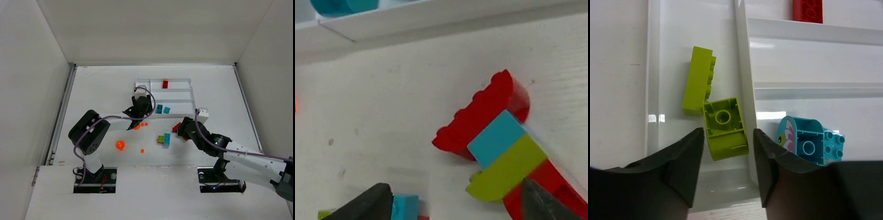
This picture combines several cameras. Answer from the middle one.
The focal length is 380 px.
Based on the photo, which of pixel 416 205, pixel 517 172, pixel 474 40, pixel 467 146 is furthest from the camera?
pixel 474 40

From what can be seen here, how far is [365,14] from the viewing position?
0.844ft

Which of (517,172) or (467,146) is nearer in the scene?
(517,172)

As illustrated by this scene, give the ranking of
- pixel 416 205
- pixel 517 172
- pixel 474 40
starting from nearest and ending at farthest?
1. pixel 517 172
2. pixel 416 205
3. pixel 474 40

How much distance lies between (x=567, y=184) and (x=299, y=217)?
0.216m

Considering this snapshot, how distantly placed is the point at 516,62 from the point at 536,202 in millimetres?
152

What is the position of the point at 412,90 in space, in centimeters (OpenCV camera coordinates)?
(-2.0, -1.3, 27.9)

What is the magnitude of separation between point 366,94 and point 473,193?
0.412 ft

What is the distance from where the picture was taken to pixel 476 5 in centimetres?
24.7

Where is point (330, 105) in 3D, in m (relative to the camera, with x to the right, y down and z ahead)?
(-0.086, -0.003, 0.306)

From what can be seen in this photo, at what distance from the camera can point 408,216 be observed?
9.18 inches

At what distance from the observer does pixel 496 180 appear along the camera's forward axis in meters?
0.205

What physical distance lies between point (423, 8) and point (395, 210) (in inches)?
5.05

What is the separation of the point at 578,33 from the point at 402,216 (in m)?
0.158

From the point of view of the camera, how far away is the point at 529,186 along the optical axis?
13.1 centimetres

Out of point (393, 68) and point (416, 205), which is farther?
point (393, 68)

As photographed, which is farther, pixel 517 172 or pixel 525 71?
pixel 525 71

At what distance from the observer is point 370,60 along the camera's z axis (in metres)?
0.297

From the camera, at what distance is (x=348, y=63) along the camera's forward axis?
0.305 metres

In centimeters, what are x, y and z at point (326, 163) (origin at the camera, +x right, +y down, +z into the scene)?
(-8.9, 4.2, 29.9)

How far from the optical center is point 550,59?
243 millimetres

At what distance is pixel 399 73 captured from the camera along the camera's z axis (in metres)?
0.286

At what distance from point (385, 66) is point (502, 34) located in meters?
0.091
